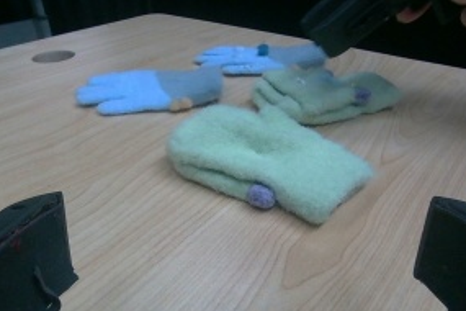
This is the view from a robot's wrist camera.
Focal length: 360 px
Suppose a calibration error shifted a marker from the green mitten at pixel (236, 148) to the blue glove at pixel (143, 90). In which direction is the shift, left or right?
Left.
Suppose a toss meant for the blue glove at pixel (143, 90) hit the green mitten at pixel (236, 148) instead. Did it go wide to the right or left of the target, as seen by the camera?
Right.
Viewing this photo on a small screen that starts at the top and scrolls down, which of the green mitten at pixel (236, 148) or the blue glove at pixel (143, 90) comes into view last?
The green mitten.
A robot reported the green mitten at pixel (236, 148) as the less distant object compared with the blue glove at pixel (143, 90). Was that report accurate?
Yes.
